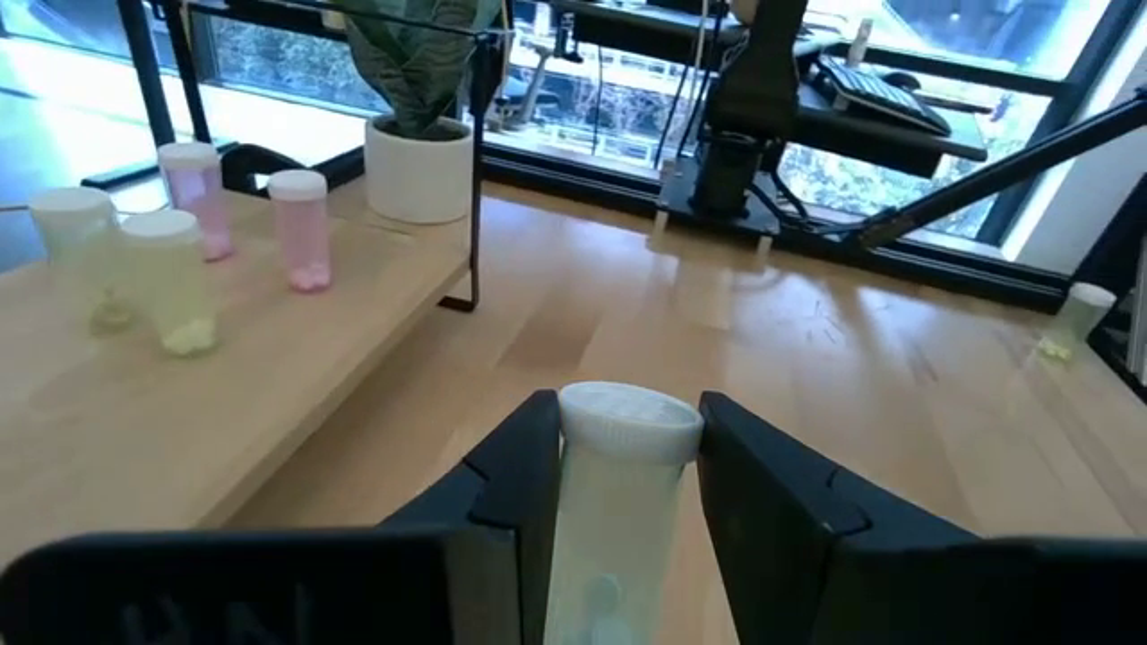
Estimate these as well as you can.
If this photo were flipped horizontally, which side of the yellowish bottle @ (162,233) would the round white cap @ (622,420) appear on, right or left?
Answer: left
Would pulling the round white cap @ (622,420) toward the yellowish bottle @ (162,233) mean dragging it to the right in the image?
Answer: no
